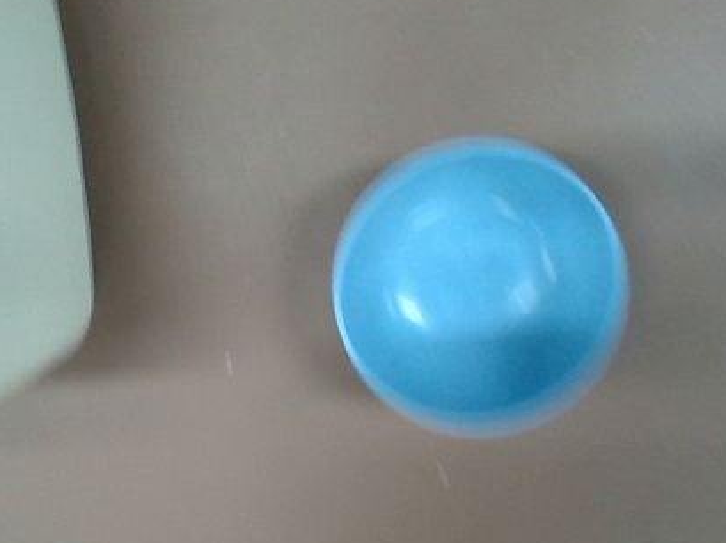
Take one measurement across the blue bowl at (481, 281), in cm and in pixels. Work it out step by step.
Physical span ≈ 14.0 cm
Edge pixels: (348, 352), (610, 221)
Span in the image = √((610 − 348)² + (352 − 221)²) = 293 px
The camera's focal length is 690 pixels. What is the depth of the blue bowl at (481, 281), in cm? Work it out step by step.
Depth = focal length × physical span ÷ span in the image = 690 × 14.0 ÷ 293 = 33.0 cm
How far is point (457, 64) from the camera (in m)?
0.348
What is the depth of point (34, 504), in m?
0.414
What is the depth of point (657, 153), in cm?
35.5
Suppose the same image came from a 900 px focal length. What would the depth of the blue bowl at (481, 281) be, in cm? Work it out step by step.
Depth = focal length × physical span ÷ span in the image = 900 × 14.0 ÷ 293 = 43.0 cm
